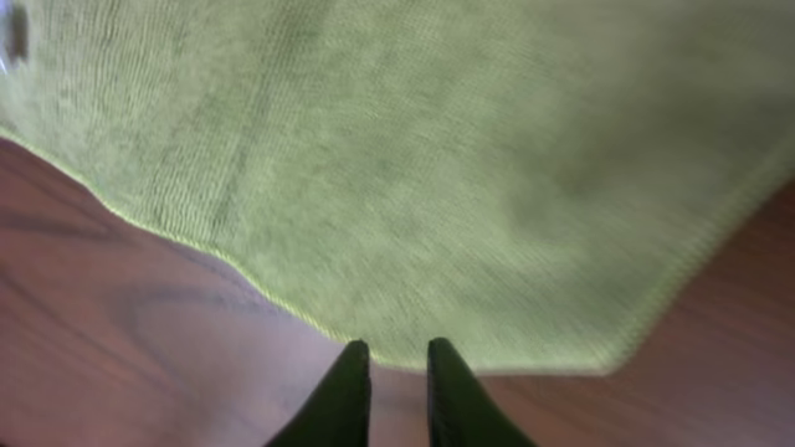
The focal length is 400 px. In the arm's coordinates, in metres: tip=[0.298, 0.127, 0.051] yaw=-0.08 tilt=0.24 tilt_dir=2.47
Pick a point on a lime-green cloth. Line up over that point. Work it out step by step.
Lime-green cloth: at (467, 168)
Where the gripper would land: (428, 263)
Error right in the image: about 0.013 m
Error up in the image: about 0.038 m
Image right, in the arm's axes = (cos(yaw), sin(yaw)) = (cos(-0.08), sin(-0.08)) = (0.997, -0.080)
Image up, in the arm's axes = (-sin(yaw), cos(yaw)) = (0.080, 0.997)
Move = error right * image right + error up * image up = 0.013 * (0.997, -0.080) + 0.038 * (0.080, 0.997) = (0.016, 0.037) m
New position = tip + move = (0.298, 0.127) + (0.016, 0.037) = (0.314, 0.164) m
Length of the move = sqrt(0.016^2 + 0.037^2) = 0.040 m
Already lined up (within 0.02 m)? 0.040 >= 0.02, so no
